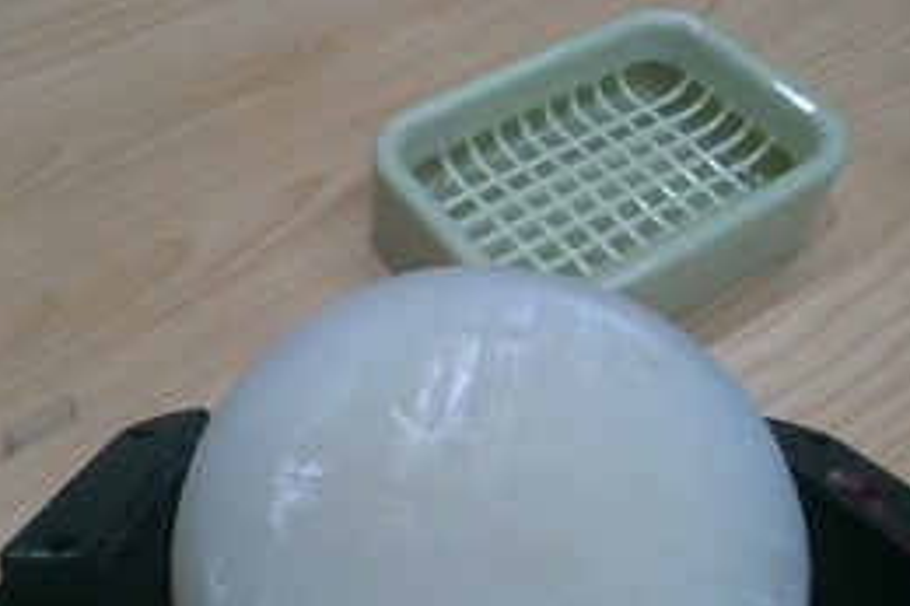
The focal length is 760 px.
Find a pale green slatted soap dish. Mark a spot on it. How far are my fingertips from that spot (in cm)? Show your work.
Where the fingertips would meet: pixel (461, 460), depth ≈ 11.2 cm
Pale green slatted soap dish: pixel (624, 162), depth ≈ 22.6 cm
Forward = object depth - fingertip depth = 22.6 - 11.2 = 11.4 cm
Right of the fingertips ≈ 6.0 cm
Down from the fingertips ≈ -8.2 cm
Straight-line distance = sqrt(forward^2 + right^2 + down^2) = sqrt(11.4^2 + 6.0^2 + (-8.2)^2) = 15.3 cm
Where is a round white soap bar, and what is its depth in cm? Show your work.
Position in the image: (491, 565)
Opposite edges: (176, 553), (803, 553)
Size in pixels = 803 - 176 = 627 px
Physical size ≈ 6.2 cm
Distance = focal length * physical size / size in pixels = 760 * 6.2 / 627 = 7.5 cm
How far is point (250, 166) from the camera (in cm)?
25.1
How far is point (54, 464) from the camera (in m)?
0.197
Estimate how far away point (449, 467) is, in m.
0.073
